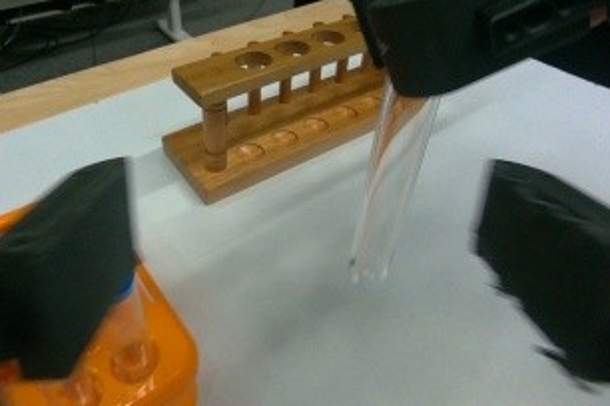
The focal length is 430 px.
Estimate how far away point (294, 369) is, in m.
0.208
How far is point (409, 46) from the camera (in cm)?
8.7
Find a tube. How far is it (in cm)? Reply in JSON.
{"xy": [391, 188], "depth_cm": 11.8}
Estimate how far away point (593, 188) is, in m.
0.308
